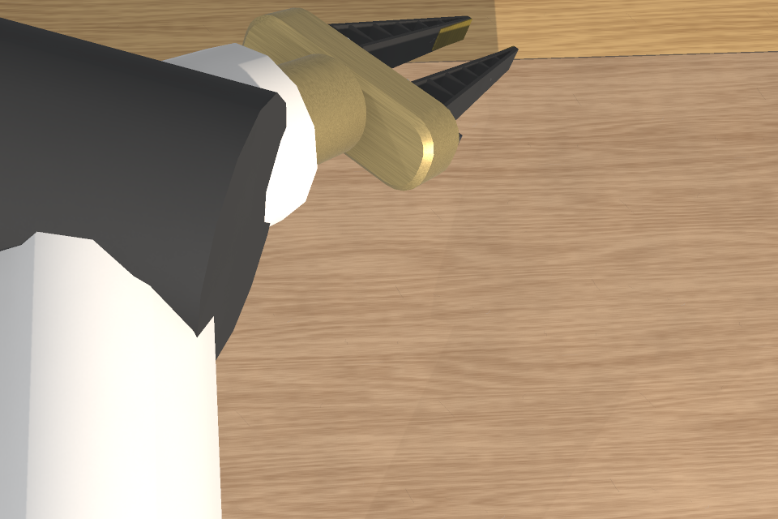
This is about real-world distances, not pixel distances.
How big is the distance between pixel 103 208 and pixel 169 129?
0.029 m

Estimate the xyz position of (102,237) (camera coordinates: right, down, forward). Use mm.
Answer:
(-80, -6, 265)

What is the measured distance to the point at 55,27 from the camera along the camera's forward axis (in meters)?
1.859

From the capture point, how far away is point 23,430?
24.8 cm

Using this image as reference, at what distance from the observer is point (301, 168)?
33.9 cm

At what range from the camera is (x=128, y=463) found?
0.248 m

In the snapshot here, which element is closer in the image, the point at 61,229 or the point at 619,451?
the point at 61,229

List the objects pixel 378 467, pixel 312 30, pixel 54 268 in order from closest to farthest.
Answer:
pixel 54 268 → pixel 312 30 → pixel 378 467

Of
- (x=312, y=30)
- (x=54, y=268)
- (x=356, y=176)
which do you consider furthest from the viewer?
(x=356, y=176)

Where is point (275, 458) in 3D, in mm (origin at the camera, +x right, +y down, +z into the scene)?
(-91, 161, 769)

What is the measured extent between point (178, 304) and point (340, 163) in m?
0.565

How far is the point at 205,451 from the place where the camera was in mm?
269

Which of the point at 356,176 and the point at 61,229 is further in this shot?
the point at 356,176

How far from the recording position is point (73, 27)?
186.0 centimetres

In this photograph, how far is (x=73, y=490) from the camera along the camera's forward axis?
24.1cm

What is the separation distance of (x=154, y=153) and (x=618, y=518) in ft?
2.000

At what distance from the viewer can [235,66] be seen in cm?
32.7

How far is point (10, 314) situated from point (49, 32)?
93 millimetres

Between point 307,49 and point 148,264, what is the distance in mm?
163

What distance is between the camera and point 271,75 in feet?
1.097

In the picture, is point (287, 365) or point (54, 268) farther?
point (287, 365)

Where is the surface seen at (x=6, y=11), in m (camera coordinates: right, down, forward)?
(-0.747, -0.484, 1.862)
